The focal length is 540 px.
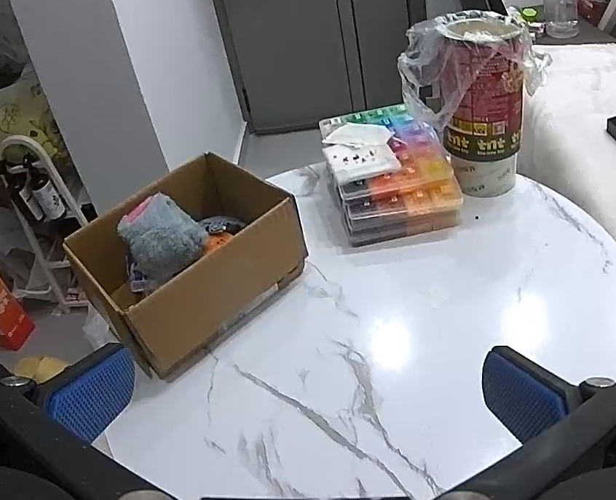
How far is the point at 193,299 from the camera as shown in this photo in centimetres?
48.2

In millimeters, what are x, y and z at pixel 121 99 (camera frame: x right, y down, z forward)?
(-431, -344, 1170)

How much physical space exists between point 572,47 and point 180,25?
1193mm

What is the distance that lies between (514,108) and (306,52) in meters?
1.62

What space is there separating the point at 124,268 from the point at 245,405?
229mm

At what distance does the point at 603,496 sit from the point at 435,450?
0.38m

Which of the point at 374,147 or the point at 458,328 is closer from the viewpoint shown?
the point at 458,328

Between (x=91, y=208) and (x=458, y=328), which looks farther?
(x=91, y=208)

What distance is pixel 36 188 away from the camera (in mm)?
1269

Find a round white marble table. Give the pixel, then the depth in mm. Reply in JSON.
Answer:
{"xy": [423, 320], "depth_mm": 512}

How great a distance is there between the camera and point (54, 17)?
102.7cm

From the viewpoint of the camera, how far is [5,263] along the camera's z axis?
4.950ft

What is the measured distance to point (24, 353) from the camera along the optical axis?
1511mm

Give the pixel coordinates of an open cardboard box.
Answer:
(190,262)

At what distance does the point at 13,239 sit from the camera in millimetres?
1481

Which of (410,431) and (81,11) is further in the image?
(81,11)

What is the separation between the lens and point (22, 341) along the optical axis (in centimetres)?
153.9

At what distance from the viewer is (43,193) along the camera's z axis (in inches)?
50.05

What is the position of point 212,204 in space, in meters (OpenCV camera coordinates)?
(-0.115, -0.055, 0.651)
